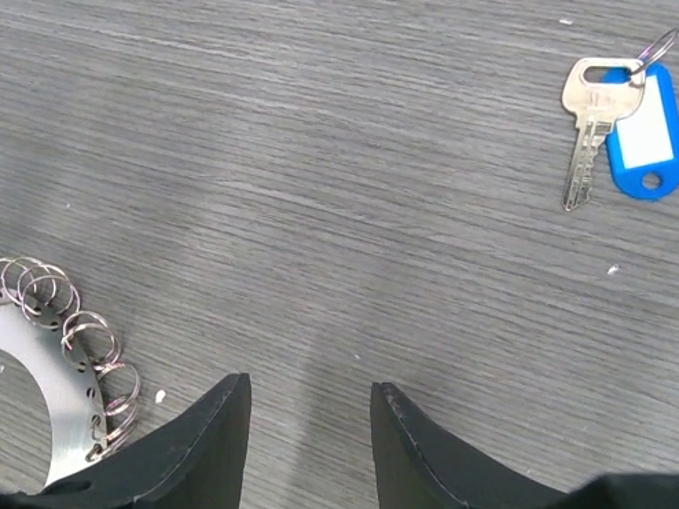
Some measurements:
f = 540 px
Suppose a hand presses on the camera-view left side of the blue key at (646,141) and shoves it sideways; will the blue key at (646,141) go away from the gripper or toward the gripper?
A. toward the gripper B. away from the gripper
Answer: B
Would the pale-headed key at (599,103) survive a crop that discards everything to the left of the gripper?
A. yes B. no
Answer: A
